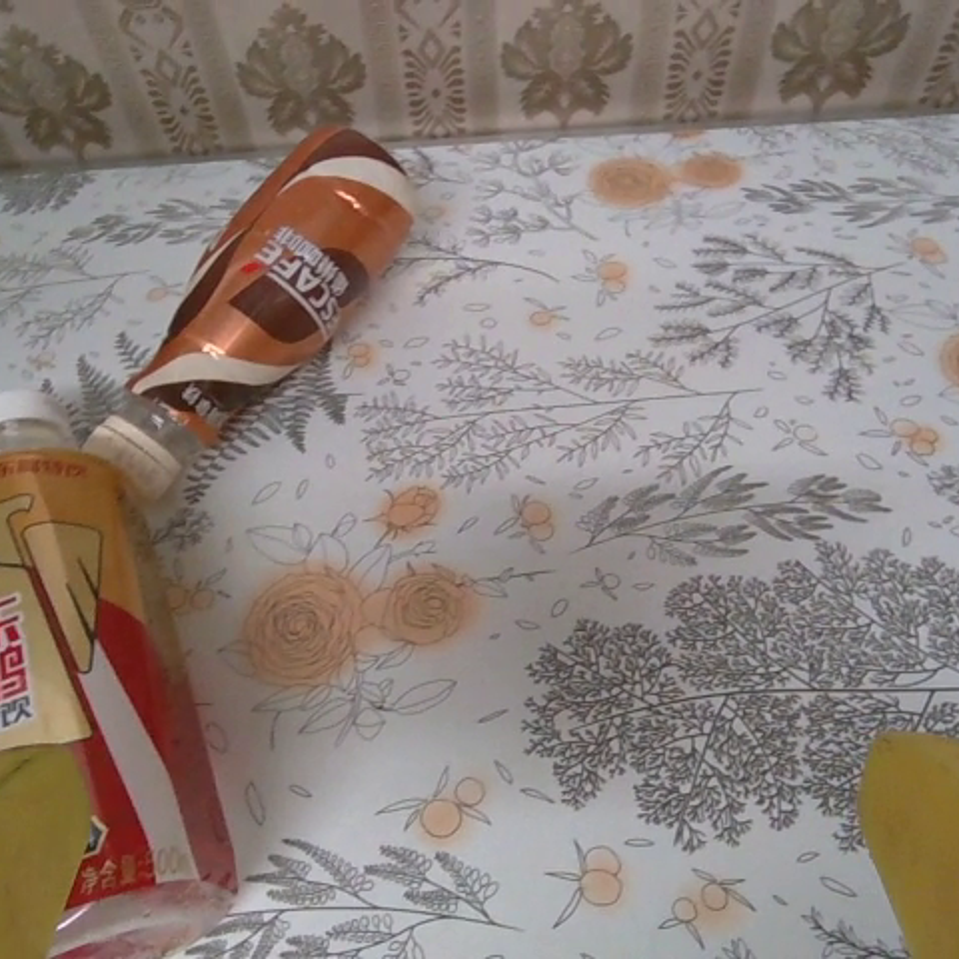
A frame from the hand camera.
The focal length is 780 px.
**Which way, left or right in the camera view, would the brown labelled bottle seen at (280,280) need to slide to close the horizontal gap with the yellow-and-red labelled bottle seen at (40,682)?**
left

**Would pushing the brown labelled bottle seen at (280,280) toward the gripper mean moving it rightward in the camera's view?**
yes

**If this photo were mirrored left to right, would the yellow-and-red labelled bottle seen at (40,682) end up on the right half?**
yes

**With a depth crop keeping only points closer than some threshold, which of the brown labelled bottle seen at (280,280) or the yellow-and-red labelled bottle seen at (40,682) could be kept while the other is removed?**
the yellow-and-red labelled bottle

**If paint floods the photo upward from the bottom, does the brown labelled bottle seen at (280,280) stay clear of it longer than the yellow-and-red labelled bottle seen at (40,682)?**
yes

